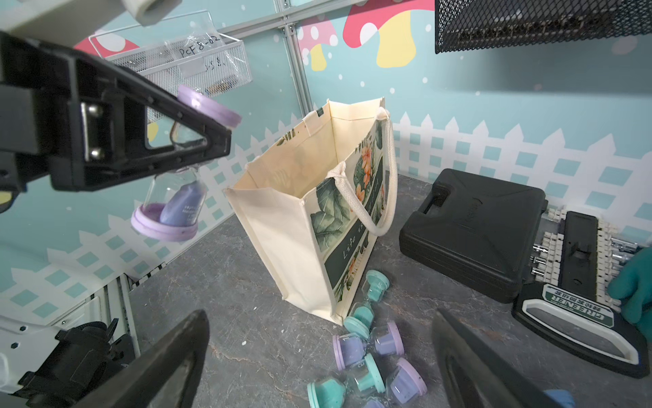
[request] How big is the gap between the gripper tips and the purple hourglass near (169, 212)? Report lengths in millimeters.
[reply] approx. 131 millimeters
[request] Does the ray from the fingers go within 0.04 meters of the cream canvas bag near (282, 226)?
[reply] no
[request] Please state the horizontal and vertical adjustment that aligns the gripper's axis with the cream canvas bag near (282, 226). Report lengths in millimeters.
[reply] left 54 millimeters, down 80 millimeters
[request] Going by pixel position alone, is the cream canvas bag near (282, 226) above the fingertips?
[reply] yes
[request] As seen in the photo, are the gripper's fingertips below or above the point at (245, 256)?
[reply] below
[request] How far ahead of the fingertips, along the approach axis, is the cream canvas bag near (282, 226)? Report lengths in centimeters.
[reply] approx. 19.4 centimeters
